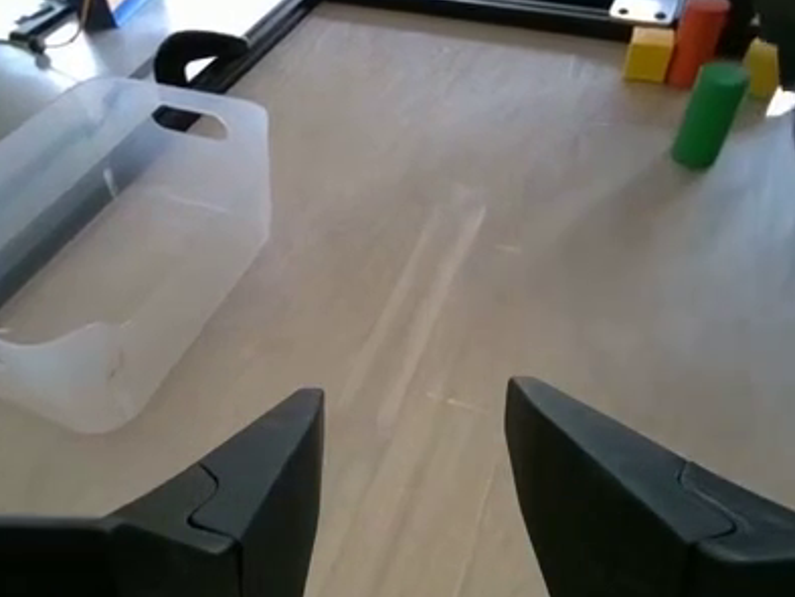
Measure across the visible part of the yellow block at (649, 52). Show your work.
True size: about 3.8 cm
Endpoints: (643, 80), (654, 29)
Size in pixels = sqrt((654 - 643)^2 + (80 - 29)^2) = 52 px
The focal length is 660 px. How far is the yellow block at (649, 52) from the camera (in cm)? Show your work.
Distance from the camera = focal length * true size / size in pixels = 660 * 3.8 / 52 = 48.2 cm
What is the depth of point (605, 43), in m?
0.564
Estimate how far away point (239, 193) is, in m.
0.413
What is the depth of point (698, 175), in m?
0.438
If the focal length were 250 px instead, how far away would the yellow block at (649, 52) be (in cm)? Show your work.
Distance from the camera = focal length * true size / size in pixels = 250 * 3.8 / 52 = 18.3 cm
